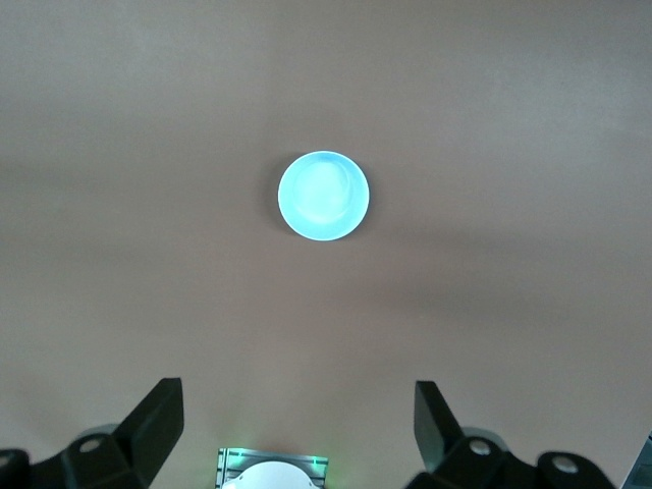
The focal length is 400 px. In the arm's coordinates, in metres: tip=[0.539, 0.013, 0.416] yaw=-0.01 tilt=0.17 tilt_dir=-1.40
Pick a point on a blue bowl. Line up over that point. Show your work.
Blue bowl: at (322, 188)
Spot straight below the gripper: (308, 207)
Error right in the image ≈ 0.020 m
Error up in the image ≈ 0.026 m
Image right, in the arm's axes = (cos(yaw), sin(yaw)) = (cos(-0.01), sin(-0.01)) = (1.000, -0.010)
Image up, in the arm's axes = (-sin(yaw), cos(yaw)) = (0.010, 1.000)
Move = error right · image right + error up · image up = 0.020 · (1.000, -0.010) + 0.026 · (0.010, 1.000) = (0.020, 0.026) m
Target = tip + move = (0.539, 0.013) + (0.020, 0.026) = (0.559, 0.039) m
Length of the move = √(0.020² + 0.026²) = 0.033 m
Already lined up (within 0.02 m)? 0.033 ≥ 0.02, so no
